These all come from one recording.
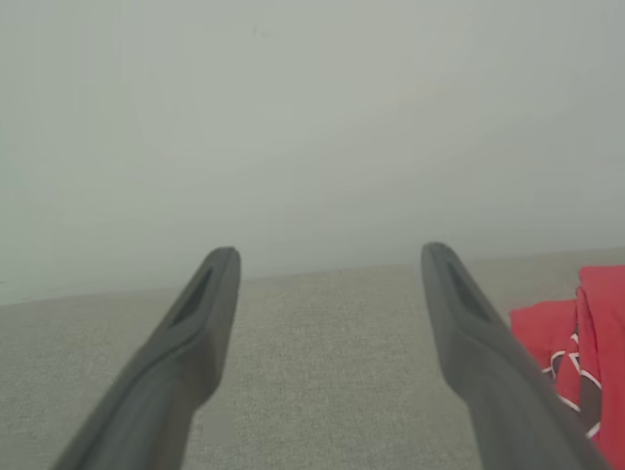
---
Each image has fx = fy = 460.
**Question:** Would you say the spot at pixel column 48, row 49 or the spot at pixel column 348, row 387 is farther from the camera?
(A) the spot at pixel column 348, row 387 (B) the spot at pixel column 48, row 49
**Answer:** B

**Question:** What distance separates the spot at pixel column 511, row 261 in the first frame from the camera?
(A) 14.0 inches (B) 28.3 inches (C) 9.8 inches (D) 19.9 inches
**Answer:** D

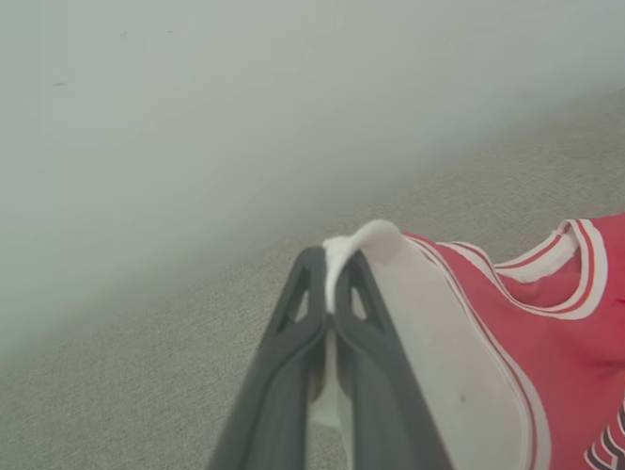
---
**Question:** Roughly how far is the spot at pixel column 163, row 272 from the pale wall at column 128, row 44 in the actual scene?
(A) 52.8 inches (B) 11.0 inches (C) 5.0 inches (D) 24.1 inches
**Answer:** B

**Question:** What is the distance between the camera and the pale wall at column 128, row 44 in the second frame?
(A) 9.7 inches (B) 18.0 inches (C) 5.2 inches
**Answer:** B

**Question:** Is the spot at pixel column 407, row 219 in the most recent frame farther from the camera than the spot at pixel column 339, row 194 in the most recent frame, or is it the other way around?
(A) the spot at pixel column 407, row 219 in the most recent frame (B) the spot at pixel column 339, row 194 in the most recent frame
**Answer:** B

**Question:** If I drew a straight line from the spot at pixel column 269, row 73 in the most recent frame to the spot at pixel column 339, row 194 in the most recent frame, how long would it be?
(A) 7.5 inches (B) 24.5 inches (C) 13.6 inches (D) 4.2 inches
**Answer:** A

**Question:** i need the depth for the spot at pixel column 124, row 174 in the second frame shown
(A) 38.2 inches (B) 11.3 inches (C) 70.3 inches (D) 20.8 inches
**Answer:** D

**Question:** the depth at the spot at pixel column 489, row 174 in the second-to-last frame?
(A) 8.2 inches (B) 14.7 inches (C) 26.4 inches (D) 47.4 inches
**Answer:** C

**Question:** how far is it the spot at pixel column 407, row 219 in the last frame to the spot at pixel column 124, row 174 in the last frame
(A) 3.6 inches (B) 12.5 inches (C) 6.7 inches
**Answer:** B

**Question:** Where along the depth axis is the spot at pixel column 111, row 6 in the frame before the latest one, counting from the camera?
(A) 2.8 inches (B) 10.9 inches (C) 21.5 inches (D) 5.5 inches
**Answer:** C

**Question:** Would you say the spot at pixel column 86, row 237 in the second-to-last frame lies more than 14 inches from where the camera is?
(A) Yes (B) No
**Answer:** A

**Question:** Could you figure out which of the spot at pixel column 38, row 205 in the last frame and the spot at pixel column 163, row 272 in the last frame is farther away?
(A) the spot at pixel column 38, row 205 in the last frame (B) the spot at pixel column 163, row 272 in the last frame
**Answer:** B

